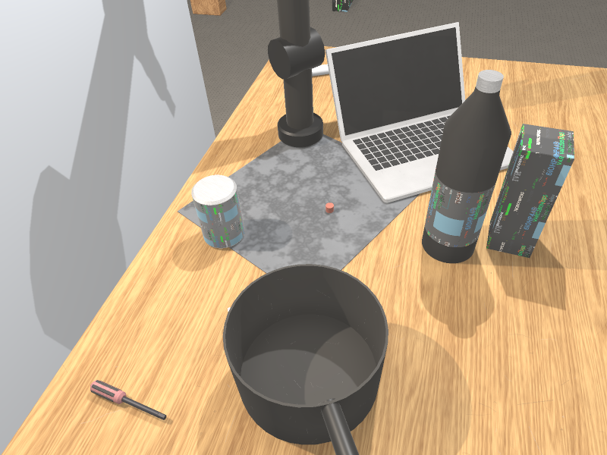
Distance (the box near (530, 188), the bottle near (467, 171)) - 118 millimeters
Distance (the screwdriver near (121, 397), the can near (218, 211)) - 303 millimeters
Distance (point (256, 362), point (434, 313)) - 276 millimeters
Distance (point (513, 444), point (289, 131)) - 696 millimeters
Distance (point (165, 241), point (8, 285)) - 347 millimeters
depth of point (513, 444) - 581 millimeters
